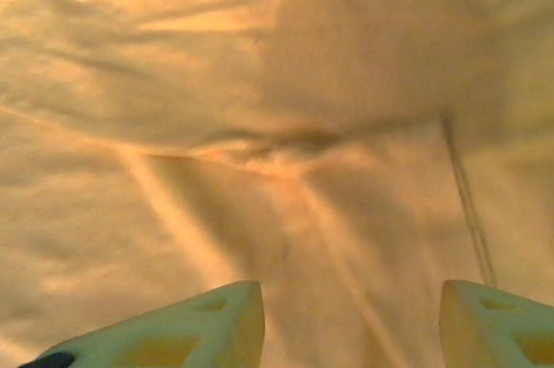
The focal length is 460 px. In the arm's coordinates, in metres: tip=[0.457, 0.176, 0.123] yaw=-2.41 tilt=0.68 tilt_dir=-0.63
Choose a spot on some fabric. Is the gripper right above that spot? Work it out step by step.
Fabric: at (197, 120)
Spot straight below the gripper: (392, 263)
Error right in the picture ≈ -0.094 m
Error up in the picture ≈ 0.068 m
Picture right, in the arm's axes = (cos(yaw), sin(yaw)) = (cos(-2.41), sin(-2.41)) = (-0.744, -0.668)
Picture up, in the arm's axes = (-sin(yaw), cos(yaw)) = (0.668, -0.744)
Move = error right × picture right + error up × picture up = -0.094 × (-0.744, -0.668) + 0.068 × (0.668, -0.744) = (0.115, 0.012) m
Target = tip + move = (0.457, 0.176) + (0.115, 0.012) = (0.572, 0.188) m
Distance to move = √(0.115² + 0.012²) = 0.116 m
Lined up (within 0.02 m)? 0.116 ≥ 0.02, so no
